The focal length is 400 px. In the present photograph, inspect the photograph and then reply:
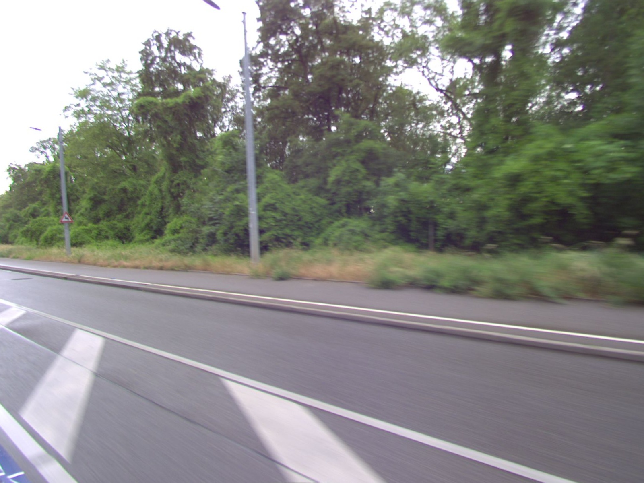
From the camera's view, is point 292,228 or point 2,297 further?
point 292,228

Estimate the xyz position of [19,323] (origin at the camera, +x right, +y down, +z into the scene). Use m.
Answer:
(-5.86, 1.54, 7.49)

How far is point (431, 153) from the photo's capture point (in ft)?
61.3

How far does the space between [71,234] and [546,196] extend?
3394 centimetres

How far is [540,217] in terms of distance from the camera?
446 inches

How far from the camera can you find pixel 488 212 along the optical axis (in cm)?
1245

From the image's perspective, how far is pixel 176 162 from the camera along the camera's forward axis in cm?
3073

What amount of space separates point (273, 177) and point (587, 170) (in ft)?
37.2

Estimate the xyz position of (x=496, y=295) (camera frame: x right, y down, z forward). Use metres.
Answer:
(3.48, 1.05, 8.23)

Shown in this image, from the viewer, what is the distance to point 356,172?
57.7 feet

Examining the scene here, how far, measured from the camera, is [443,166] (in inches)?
611

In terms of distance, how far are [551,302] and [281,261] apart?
7.94 m

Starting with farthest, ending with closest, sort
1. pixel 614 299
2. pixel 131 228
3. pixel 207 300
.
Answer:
pixel 131 228
pixel 207 300
pixel 614 299

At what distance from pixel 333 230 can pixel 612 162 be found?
9698 millimetres

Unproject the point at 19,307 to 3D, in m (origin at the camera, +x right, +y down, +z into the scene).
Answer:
(-7.45, 1.58, 9.52)

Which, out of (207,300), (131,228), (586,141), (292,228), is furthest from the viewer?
(131,228)

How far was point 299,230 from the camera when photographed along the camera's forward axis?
57.5 ft

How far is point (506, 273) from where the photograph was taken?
8.18m

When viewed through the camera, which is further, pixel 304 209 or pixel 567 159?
pixel 304 209

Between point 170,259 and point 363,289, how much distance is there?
12.3m

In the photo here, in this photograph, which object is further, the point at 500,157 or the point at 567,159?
the point at 500,157

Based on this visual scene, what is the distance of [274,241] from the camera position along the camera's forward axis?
1661 centimetres

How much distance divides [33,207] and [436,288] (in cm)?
6874
